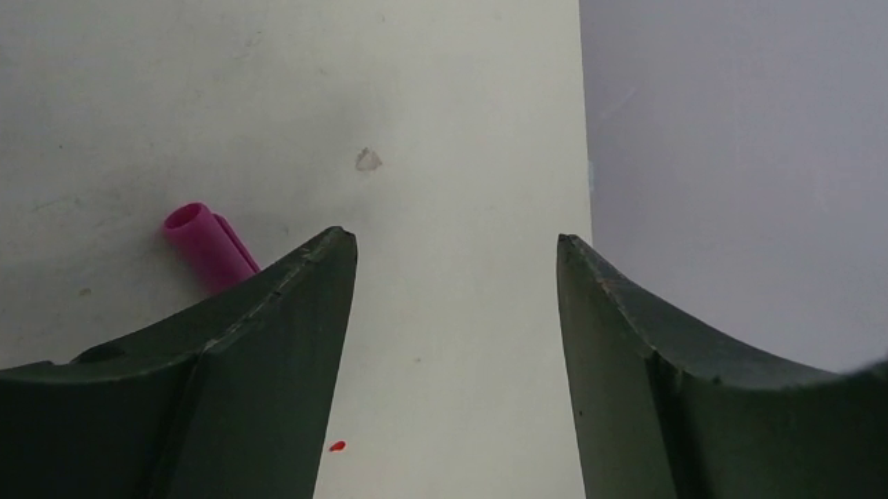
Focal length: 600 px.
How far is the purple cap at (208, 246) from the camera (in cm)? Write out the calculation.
Physical span ≈ 1.3 cm
Opposite edges: (189, 263), (230, 229)
Apparent span = sqrt((230 - 189)^2 + (263 - 229)^2) = 53 px
Depth = focal length * physical span / apparent span = 600 * 1.3 / 53 = 14.7 cm
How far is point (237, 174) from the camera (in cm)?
15.6
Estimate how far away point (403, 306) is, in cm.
22.0
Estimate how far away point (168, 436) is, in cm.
6.2
